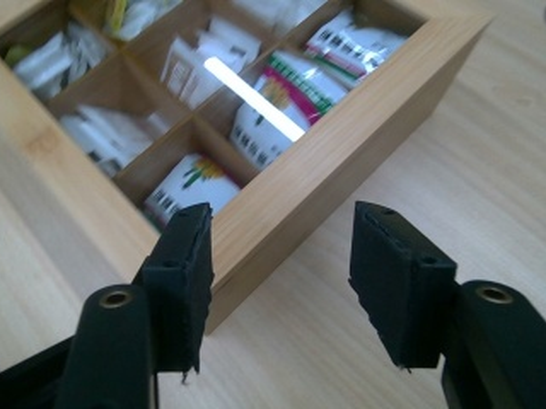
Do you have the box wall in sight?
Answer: Yes.
